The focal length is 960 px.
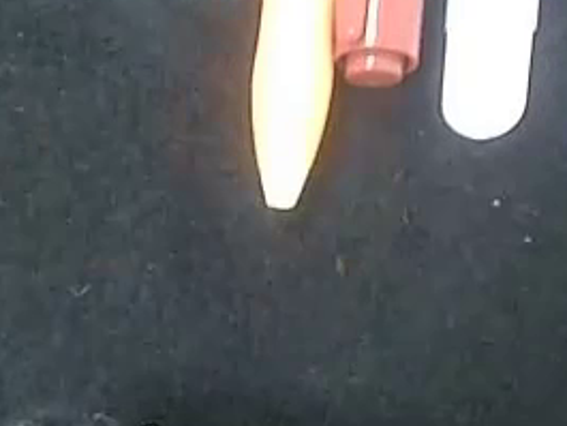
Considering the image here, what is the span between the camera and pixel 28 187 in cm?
15.0

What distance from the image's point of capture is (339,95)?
6.34 inches

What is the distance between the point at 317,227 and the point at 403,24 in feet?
0.109

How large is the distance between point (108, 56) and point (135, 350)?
4.7 cm

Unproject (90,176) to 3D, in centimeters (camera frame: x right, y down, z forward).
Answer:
(-3.0, -0.6, 15.2)

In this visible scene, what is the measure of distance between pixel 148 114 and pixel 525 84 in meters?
0.060

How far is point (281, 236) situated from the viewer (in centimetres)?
15.5

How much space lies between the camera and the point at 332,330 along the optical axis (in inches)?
6.07

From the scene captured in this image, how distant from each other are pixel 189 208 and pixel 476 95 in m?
0.049

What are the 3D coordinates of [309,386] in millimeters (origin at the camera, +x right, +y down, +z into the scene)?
(4, 27, 152)

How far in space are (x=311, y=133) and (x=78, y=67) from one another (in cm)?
3.8

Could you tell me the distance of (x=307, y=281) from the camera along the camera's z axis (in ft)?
0.508

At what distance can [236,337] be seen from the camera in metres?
0.151

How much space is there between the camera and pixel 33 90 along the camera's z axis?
0.153 m

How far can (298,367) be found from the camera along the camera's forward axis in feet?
0.499

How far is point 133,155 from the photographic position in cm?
15.3

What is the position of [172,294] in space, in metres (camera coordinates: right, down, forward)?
(-0.017, 0.013, 0.151)
